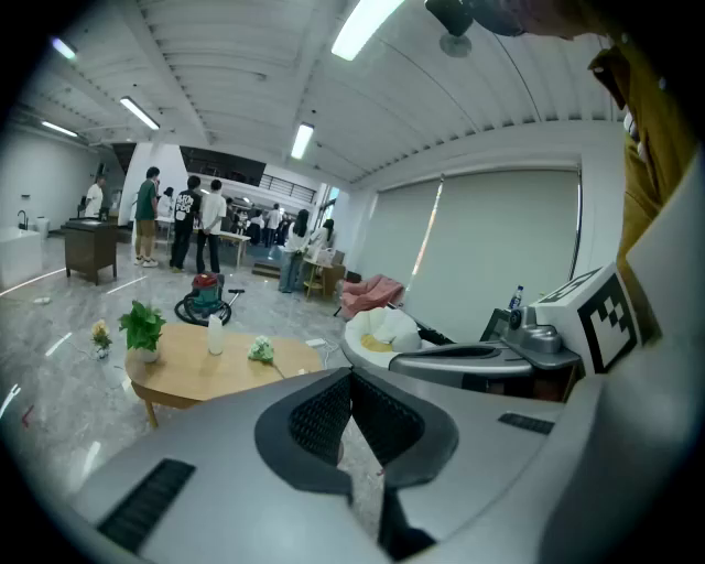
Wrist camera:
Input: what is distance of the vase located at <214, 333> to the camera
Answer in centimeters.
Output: about 63.2cm
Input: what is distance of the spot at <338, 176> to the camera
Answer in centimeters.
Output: about 403.6cm
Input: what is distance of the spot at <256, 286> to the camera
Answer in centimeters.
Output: about 285.6cm
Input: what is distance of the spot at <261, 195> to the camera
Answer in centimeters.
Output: about 527.7cm
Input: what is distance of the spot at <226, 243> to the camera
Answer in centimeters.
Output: about 419.5cm
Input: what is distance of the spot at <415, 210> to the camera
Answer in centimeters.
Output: about 252.2cm
